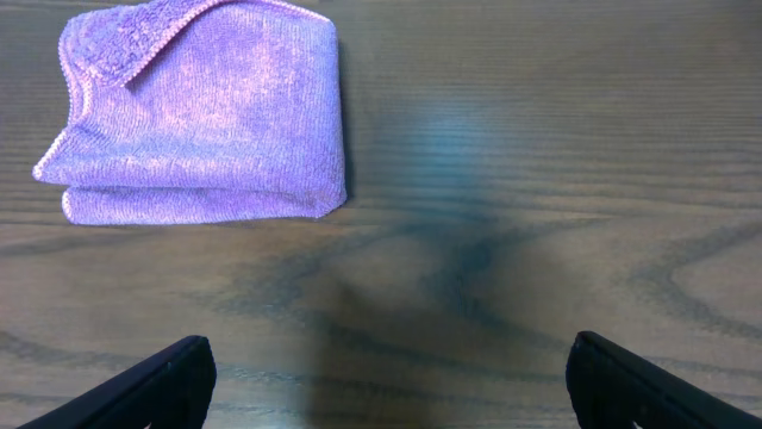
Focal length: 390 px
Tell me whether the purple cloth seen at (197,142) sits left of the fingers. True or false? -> true
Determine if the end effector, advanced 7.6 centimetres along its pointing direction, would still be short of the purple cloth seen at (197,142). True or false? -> true
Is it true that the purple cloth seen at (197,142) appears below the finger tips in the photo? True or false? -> false
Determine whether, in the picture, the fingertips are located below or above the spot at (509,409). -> above
